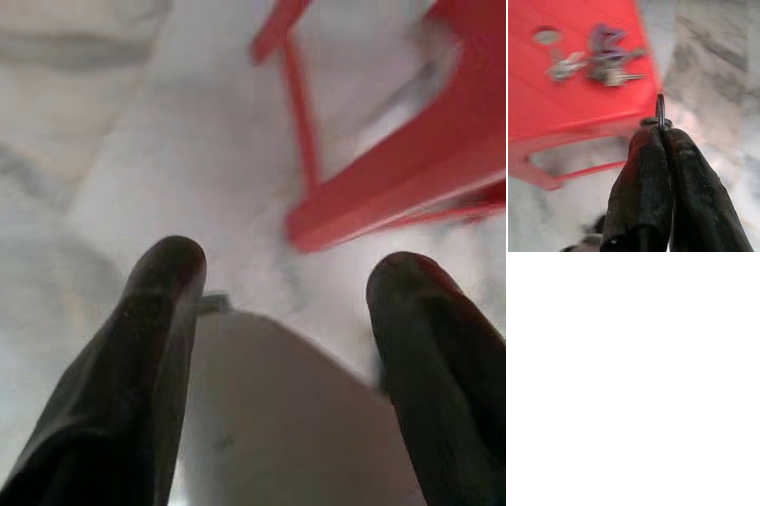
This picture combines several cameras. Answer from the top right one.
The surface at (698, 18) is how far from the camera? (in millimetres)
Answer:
I'd estimate 848 mm.
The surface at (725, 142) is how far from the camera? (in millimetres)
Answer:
Roughly 738 mm from the viewpoint.
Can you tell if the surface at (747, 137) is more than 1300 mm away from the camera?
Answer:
no
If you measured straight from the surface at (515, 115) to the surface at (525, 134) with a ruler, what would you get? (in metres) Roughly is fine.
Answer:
Around 0.03 m, point to point.
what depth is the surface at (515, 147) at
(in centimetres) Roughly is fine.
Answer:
Roughly 26 cm.
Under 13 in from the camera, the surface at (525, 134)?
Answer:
yes
